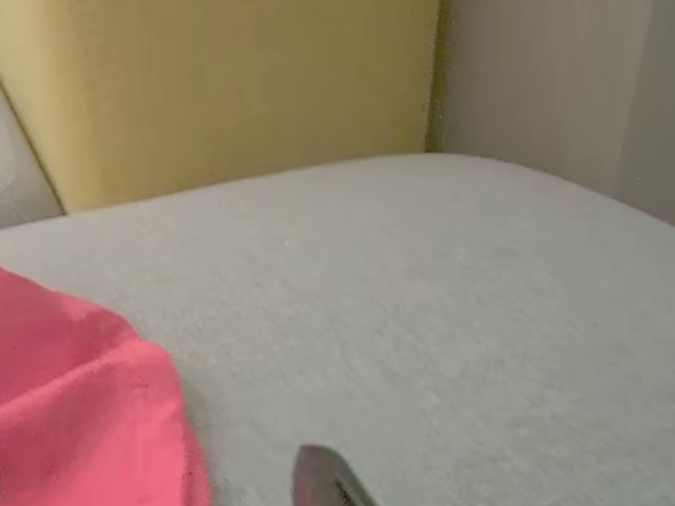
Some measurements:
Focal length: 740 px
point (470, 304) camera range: 13.4in.
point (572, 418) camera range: 10.6in.
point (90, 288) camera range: 13.7in.
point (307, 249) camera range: 15.3in.
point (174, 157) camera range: 23.4in.
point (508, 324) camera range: 12.8in.
